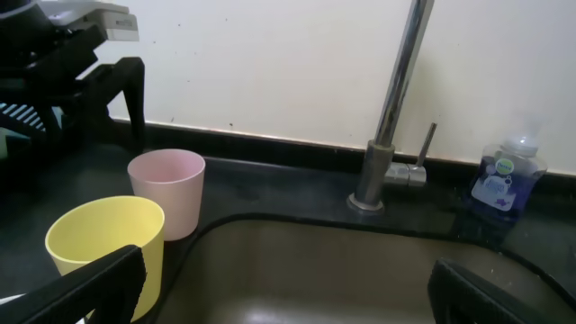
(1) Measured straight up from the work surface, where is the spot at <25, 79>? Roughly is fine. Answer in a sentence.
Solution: It's 19 cm up.
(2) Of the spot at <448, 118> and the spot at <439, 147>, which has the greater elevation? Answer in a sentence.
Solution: It's the spot at <448, 118>.
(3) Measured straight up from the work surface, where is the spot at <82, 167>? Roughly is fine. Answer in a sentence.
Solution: Its height is 0 cm.
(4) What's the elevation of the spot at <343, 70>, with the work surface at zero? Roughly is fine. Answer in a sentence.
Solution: Its height is 17 cm.
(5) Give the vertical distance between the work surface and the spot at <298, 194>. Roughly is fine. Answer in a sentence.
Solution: Its height is 0 cm.
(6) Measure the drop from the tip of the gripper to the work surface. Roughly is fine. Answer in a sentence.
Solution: I'd estimate 17 cm.
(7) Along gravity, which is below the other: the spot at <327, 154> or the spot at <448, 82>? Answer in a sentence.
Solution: The spot at <327, 154> is lower.
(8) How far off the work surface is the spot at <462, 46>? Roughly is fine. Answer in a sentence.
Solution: Its height is 22 cm.
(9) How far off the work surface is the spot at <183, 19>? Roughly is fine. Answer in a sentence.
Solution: It's 21 cm up.
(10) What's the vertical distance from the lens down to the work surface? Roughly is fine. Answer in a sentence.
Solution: It's 25 cm up.
